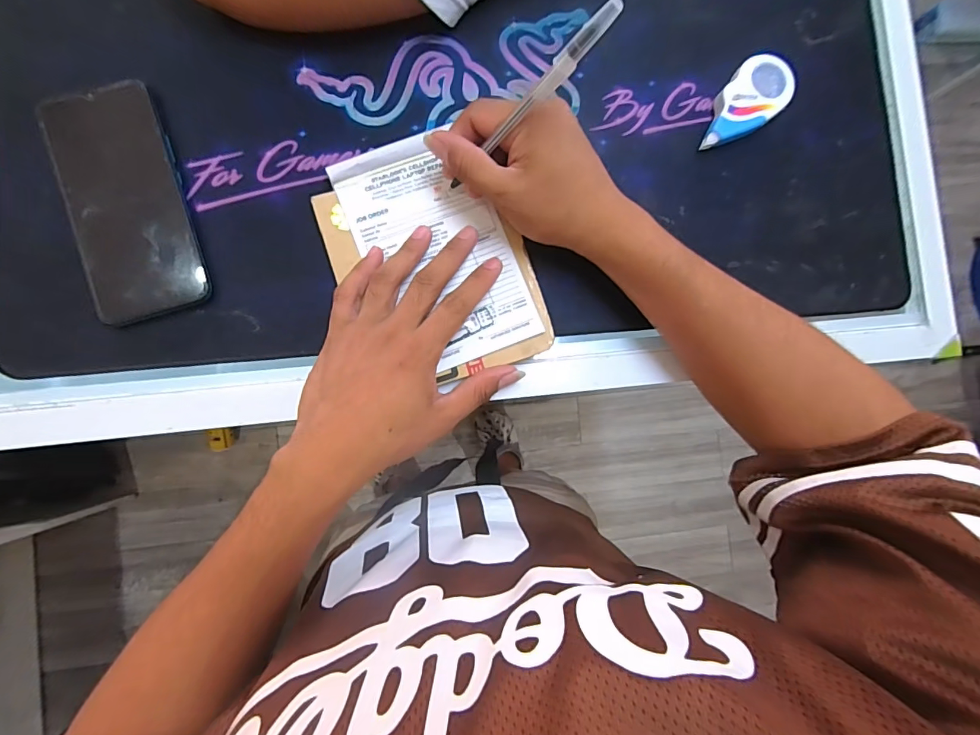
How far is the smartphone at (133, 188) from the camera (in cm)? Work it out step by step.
Edge pixels: (90, 90), (158, 315)
Physical span across the line of sight ≈ 16.4 cm
Span in the image = √((158 - 90)² + (315 - 90)²) = 235 px
Focal length ≈ 450 px
Depth = focal length · physical span / span in the image = 450 · 16.4 / 235 = 31.4 cm
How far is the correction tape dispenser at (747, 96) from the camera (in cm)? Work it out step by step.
Edge pixels: (786, 62), (699, 150)
Physical span across the line of sight ≈ 9.8 cm
Span in the image = √((786 - 699)² + (150 - 62)²) = 124 px
Depth = focal length · physical span / span in the image = 450 · 9.8 / 124 = 35.6 cm
